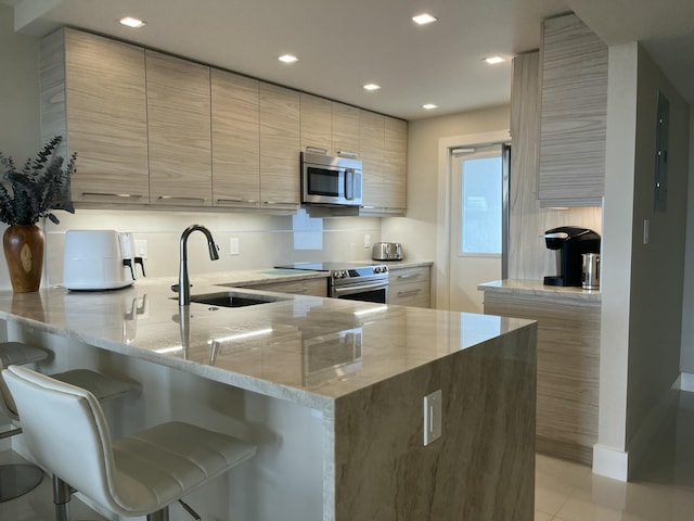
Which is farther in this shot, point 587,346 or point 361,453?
point 587,346

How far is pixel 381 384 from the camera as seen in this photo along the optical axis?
108cm

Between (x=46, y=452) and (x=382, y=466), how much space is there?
0.85 meters

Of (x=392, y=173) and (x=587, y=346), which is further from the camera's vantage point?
(x=392, y=173)

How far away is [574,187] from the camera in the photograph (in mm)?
2707

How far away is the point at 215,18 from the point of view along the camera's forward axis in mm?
2701

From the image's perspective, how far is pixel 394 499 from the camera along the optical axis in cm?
115

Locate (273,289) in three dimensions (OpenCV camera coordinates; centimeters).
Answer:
(-49, 19, 357)

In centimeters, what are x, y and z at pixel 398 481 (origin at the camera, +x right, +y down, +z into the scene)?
(11, 48, 116)

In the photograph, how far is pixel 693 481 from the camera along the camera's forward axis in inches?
100

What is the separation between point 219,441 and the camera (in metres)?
1.48

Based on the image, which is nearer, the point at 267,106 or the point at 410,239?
the point at 267,106

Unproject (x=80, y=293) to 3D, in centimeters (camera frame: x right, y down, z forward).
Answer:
(-131, 16, 263)

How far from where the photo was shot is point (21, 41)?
2.90 metres

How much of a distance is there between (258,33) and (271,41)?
5.4 inches

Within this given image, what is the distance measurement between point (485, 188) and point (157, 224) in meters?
2.81

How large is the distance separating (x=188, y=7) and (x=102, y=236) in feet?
3.90

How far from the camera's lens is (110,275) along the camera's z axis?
105 inches

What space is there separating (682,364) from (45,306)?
4.27m

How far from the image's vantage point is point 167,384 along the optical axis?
1.92 metres

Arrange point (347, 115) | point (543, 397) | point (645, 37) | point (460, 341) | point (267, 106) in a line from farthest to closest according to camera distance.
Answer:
point (347, 115), point (267, 106), point (543, 397), point (645, 37), point (460, 341)

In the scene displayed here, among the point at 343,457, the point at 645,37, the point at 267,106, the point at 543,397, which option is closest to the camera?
the point at 343,457

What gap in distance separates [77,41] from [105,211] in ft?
3.13
